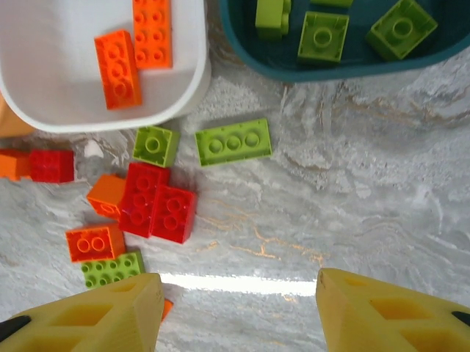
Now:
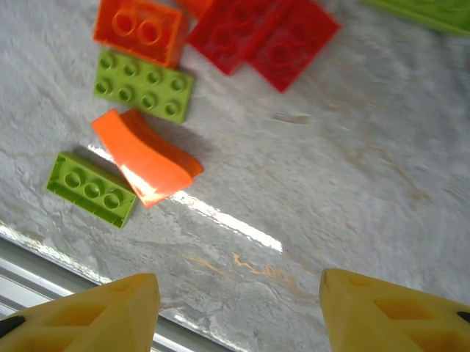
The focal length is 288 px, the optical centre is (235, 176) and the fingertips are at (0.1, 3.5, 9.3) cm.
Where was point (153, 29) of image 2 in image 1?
[99, 241]
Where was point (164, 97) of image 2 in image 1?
[125, 272]
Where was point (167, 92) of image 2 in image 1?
[125, 268]
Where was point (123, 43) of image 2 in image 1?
[87, 256]
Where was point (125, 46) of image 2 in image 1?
[89, 258]
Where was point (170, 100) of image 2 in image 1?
[129, 272]
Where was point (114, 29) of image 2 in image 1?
[80, 250]
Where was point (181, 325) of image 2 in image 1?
out of view
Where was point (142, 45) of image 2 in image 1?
[98, 252]
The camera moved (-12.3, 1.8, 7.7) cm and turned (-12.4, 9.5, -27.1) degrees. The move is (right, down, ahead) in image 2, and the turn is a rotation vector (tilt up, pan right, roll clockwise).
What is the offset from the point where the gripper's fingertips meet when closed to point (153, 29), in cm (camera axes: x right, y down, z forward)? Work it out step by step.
In image 1: (99, 241)
Lens distortion: small
Corrected for the turn = (99, 241) rotated by (12.4, -9.5, 27.1) degrees = (35, 96)
Disparity in x = 35 − 153 = -118 px
Pixels from centre = 35 − 235 = -200 px
Depth = (focal length × move right − pixels from centre × move ahead) ÷ disparity = (288 × (-12.3) − (-200) × 7.7) ÷ (-118) = (-3542.4 − (-1540)) ÷ (-118) = -2002.4 ÷ (-118) = 17.0 cm
Right of the camera = (x − centre x) × depth ÷ focal length = (153 − 235) × 17.0 ÷ 288 = -4.8 cm
Down from the camera = (y − centre y) × depth ÷ focal length = (29 − 176) × 17.0 ÷ 288 = -8.7 cm
Offset = (right, down, depth) − fingertips = (-4.8, -8.7, 17.0) − (0.1, 3.5, 9.3) = (-4.9, -12.2, 7.7) cm
Between the fingers? no
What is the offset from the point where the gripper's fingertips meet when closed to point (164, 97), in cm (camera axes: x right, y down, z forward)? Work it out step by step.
In image 1: (125, 272)
Lens distortion: small
Corrected for the turn = (125, 272) rotated by (12.4, -9.5, 27.1) degrees = (52, 139)
Disparity in x = 52 − 164 = -112 px
Pixels from centre = 52 − 235 = -183 px
Depth = (focal length × move right − pixels from centre × move ahead) ÷ disparity = (288 × (-12.3) − (-183) × 7.7) ÷ (-112) = (-3542.4 − (-1409.1)) ÷ (-112) = -2133.3 ÷ (-112) = 19.0 cm
Right of the camera = (x − centre x) × depth ÷ focal length = (164 − 235) × 19.0 ÷ 288 = -4.7 cm
Down from the camera = (y − centre y) × depth ÷ focal length = (97 − 176) × 19.0 ÷ 288 = -5.2 cm
Offset = (right, down, depth) − fingertips = (-4.7, -5.2, 19.0) − (0.1, 3.5, 9.3) = (-4.8, -8.7, 9.7) cm
Between the fingers? no
